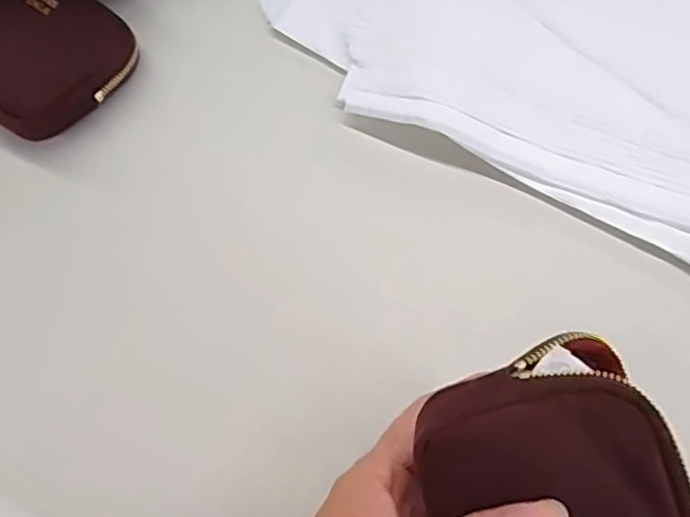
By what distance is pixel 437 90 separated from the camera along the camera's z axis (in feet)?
1.091

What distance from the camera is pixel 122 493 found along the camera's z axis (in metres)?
0.691

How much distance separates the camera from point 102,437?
65.2 centimetres

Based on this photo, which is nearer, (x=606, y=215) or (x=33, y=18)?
(x=606, y=215)

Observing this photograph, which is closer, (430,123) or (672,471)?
(672,471)

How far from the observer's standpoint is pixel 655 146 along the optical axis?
12.40 inches

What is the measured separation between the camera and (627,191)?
0.315m

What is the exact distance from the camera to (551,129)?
1.059ft

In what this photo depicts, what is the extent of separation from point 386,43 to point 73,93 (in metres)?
0.164

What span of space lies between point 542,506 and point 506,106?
0.652 feet

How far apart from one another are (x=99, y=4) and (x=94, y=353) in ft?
1.206

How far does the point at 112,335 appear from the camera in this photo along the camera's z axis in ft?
2.028

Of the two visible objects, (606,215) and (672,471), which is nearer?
(672,471)

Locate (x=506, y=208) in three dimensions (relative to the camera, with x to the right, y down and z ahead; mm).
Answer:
(87, -27, 349)

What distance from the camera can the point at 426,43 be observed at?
344 millimetres

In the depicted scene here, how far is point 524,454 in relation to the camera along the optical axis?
0.684ft

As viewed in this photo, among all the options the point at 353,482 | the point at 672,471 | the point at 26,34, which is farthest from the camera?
the point at 26,34

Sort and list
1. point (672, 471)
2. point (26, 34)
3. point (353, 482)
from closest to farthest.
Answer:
1. point (672, 471)
2. point (353, 482)
3. point (26, 34)

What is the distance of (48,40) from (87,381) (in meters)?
0.382

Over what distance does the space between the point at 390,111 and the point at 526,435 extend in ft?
0.617

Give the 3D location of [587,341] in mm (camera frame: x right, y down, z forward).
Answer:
(86, 29, 228)

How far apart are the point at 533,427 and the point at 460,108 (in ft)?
0.579

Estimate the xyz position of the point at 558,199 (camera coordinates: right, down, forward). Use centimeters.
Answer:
(10.6, -3.0, 32.0)
